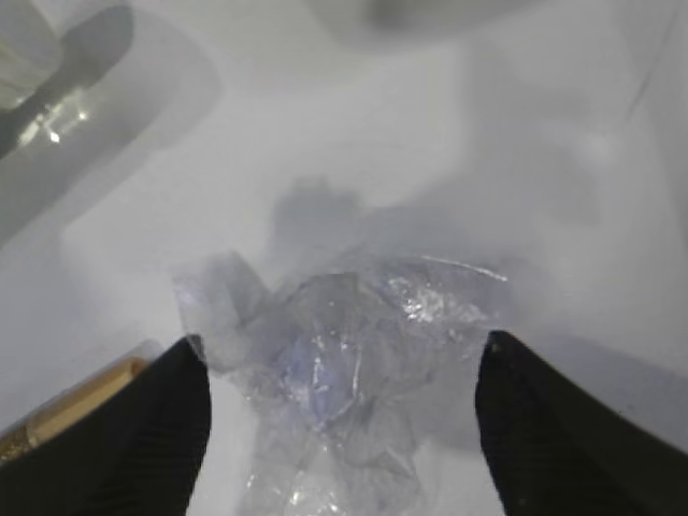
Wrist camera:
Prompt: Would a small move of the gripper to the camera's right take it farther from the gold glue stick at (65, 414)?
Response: yes

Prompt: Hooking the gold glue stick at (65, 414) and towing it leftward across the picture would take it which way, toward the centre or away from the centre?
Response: away from the centre

